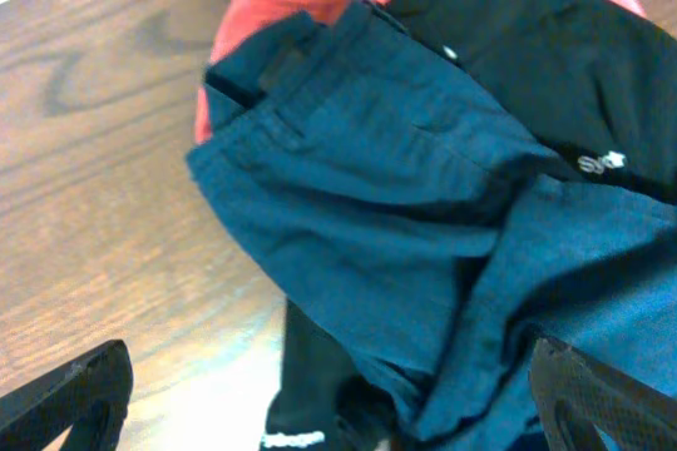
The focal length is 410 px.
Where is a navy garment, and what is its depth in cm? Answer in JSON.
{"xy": [424, 226], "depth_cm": 26.6}
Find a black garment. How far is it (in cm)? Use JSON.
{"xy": [597, 80], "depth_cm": 31.9}
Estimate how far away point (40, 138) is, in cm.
32.0
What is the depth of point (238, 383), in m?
0.318
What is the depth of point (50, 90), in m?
0.321
